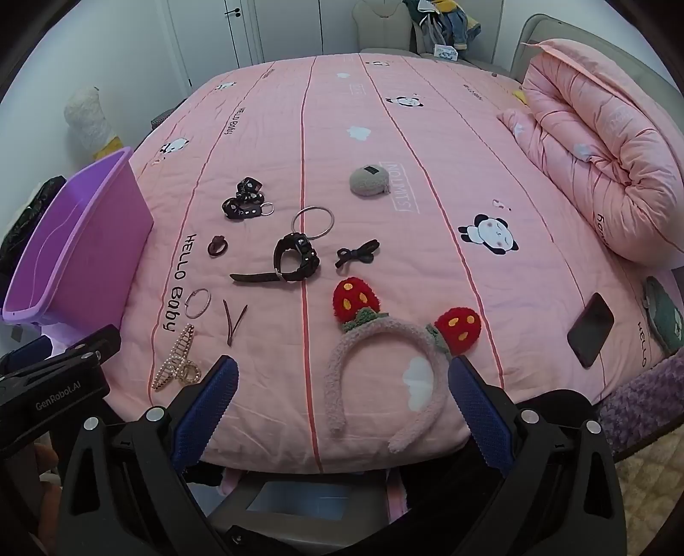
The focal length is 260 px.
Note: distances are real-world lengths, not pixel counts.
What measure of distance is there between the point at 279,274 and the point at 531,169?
71.5cm

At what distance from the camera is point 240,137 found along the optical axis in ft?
1.96

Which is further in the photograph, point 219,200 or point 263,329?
point 219,200

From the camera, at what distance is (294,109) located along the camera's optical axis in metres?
0.67

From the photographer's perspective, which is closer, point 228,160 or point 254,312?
point 254,312

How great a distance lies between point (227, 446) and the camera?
280mm

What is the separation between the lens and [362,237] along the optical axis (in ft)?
1.35

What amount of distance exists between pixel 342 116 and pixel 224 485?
0.99 meters

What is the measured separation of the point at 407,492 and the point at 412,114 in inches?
38.29

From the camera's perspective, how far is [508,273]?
1.230 feet

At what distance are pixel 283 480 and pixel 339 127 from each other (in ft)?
2.80

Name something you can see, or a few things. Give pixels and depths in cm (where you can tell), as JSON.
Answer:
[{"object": "empty purple bin", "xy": [73, 248]}, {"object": "chair", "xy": [384, 28]}, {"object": "black phone", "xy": [591, 322]}, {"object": "pearl hair clip", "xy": [176, 364], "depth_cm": 31.5}, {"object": "purple rug", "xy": [641, 406]}, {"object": "rolled pink duvet", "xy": [607, 146]}]

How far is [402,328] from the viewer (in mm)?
311

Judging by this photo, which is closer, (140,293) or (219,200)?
(140,293)

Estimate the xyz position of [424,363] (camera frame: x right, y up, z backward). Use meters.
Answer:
(0.103, -0.090, -0.313)

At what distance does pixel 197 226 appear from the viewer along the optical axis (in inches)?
17.45

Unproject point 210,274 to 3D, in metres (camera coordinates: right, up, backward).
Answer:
(-0.215, 0.028, -0.389)

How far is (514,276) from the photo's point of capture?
0.37 m
